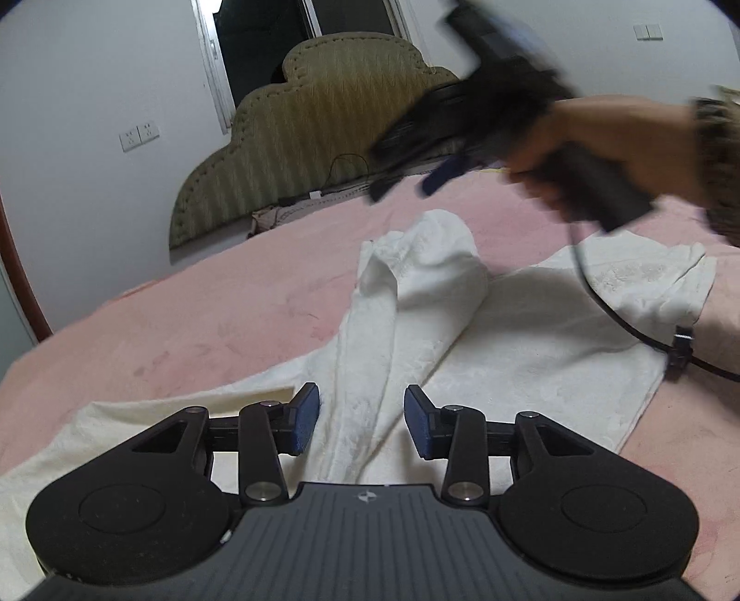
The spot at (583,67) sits 50.1 in from the camera.
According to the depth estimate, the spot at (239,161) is 53.2 in from the camera.
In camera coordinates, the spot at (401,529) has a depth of 2.0 in.
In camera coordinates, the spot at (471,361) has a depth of 8.5 in.
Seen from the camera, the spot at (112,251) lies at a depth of 47.9 in.
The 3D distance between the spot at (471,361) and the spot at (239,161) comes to 57.8 in.
